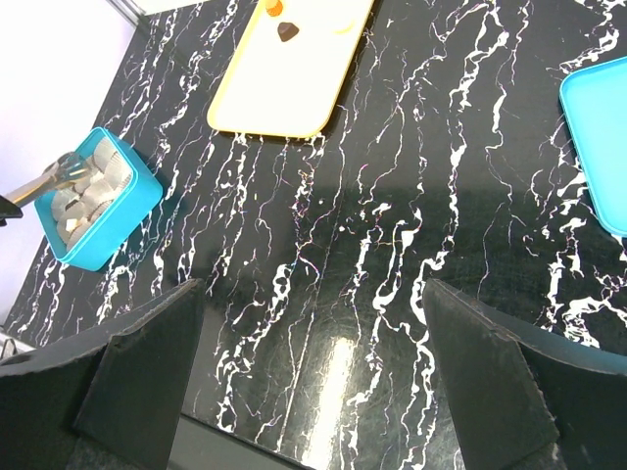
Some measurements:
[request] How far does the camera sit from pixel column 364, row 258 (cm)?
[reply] Approx. 43.6 cm
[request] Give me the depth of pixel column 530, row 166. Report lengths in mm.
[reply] Approx. 394 mm
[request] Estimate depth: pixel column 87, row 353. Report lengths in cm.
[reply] Approx. 7.8 cm
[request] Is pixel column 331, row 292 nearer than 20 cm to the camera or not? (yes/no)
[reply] No
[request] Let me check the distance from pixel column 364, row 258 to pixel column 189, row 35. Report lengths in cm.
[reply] Approx. 59.6 cm
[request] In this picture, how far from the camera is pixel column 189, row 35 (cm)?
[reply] Approx. 73.6 cm
